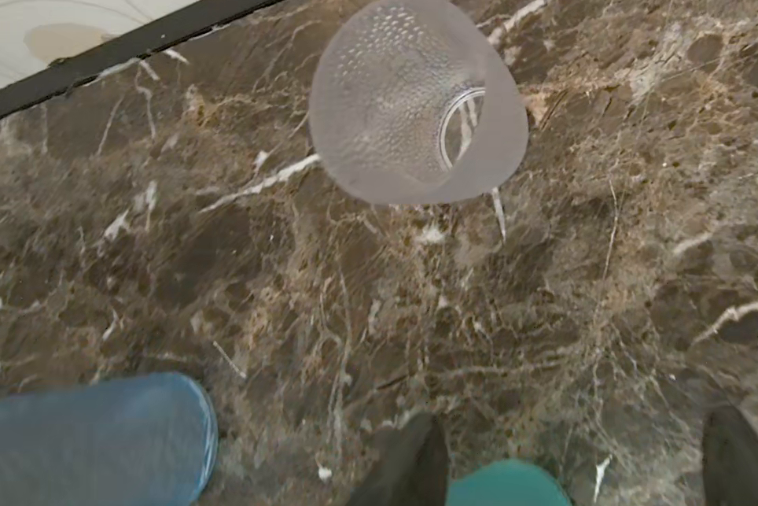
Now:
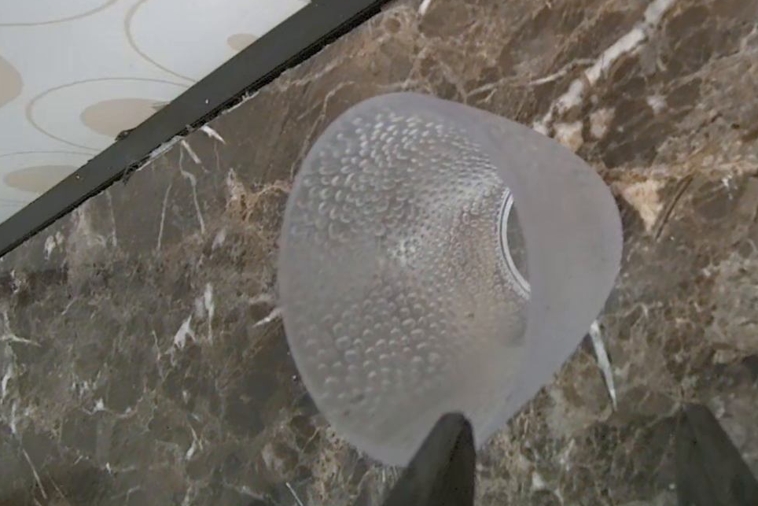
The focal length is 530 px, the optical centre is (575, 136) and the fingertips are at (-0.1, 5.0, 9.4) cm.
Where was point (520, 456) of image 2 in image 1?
[431, 285]
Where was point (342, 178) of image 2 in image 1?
[358, 51]
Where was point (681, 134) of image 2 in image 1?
[563, 64]
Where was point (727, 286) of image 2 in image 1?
[583, 156]
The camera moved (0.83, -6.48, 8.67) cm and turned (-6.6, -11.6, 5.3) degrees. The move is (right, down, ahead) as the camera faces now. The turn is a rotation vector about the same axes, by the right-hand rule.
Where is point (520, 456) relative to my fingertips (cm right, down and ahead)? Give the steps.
In image 1: (431, 285)
Lens distortion: small
With the camera's turn undone = (431, 285) rotated by (6.6, 11.6, -5.3) degrees = (554, 224)
Parallax in y = 224 - 456 = -232 px
Pixels from centre = 224 - 136 = 88 px
Depth = (focal length * move down - pixels from centre * move ahead) / parallax = (530 * (-6.48) - 88 * 8.67) / (-232) = (-3434.4 - 762.96) / (-232) = -4197.36 / (-232) = 18.1 cm
Right of the camera ≈ -1.9 cm
Down from the camera ≈ 10.2 cm
Offset = (right, down, depth) - fingertips = (-1.9, 10.2, 18.1) - (-0.1, 5.0, 9.4) = (-1.8, 5.2, 8.7) cm
Between the fingers? no
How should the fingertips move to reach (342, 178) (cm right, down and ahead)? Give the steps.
In image 1: (358, 51)
Lens distortion: small
With the camera's turn undone = (358, 51) rotated by (6.6, 11.6, -5.3) degrees = (463, 9)
Parallax in y = 9 - 178 = -169 px
Pixels from centre = 9 - 136 = -127 px
Depth = (focal length * move down - pixels from centre * move ahead) / parallax = (530 * (-6.48) - (-127) * 8.67) / (-169) = (-3434.4 - (-1101.09)) / (-169) = -2333.31 / (-169) = 13.8 cm
Right of the camera = (x - centre x) * depth / focal length = (342 - 575) * 13.8 / 530 = -6.1 cm
Down from the camera = (y - centre y) * depth / focal length = (178 - 136) * 13.8 / 530 = 1.1 cm
Offset = (right, down, depth) - fingertips = (-6.1, 1.1, 13.8) - (-0.1, 5.0, 9.4) = (-6.0, -3.9, 4.4) cm
Between the fingers? no
